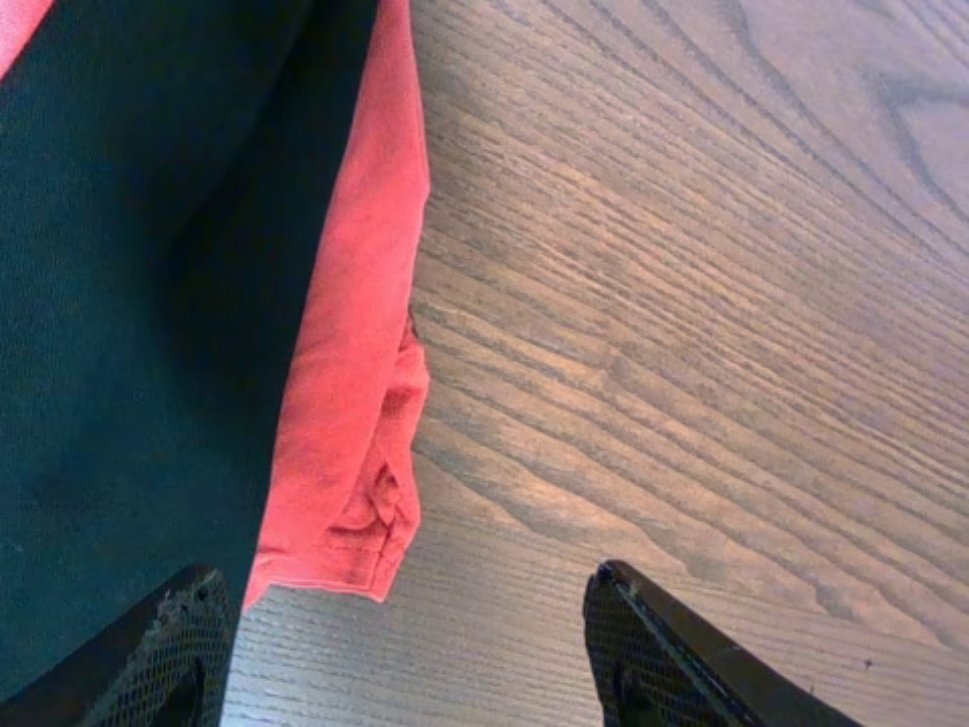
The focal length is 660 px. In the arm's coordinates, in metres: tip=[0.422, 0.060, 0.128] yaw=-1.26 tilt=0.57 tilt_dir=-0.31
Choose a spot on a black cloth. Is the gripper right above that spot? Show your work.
Black cloth: pixel (21, 412)
Where the gripper would land: (272, 471)
Error right in the image ≈ -0.068 m
Error up in the image ≈ 0.020 m
Image right, in the arm's axes = (cos(yaw), sin(yaw)) = (cos(-1.26), sin(-1.26)) = (0.306, -0.952)
Image up, in the arm's axes = (-sin(yaw), cos(yaw)) = (0.952, 0.306)
Move = error right · image right + error up · image up = -0.068 · (0.306, -0.952) + 0.020 · (0.952, 0.306) = (-0.002, 0.071) m
Target = tip + move = (0.422, 0.060) + (-0.002, 0.071) = (0.420, 0.131) m
Length of the move = √((-0.002)² + 0.071²) = 0.071 m
Lined up (within 0.02 m)? 0.071 ≥ 0.02, so no
